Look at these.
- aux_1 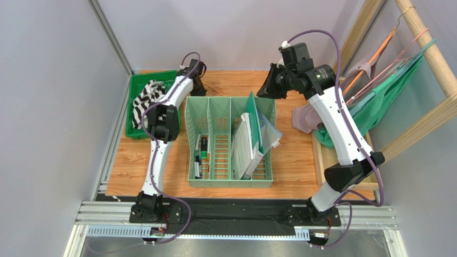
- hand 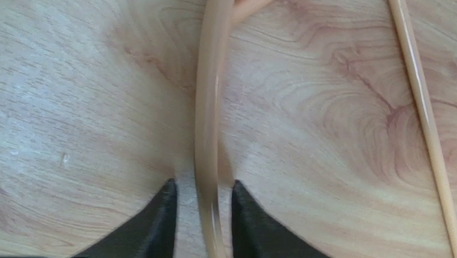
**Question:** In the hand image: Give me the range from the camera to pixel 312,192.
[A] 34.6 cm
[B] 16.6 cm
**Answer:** B

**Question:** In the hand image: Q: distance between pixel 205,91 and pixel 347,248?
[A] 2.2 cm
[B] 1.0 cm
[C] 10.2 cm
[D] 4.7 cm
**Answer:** C

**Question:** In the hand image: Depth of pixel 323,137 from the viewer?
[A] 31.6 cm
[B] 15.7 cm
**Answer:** B

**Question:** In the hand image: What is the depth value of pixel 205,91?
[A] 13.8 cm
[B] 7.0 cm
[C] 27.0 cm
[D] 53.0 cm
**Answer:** A

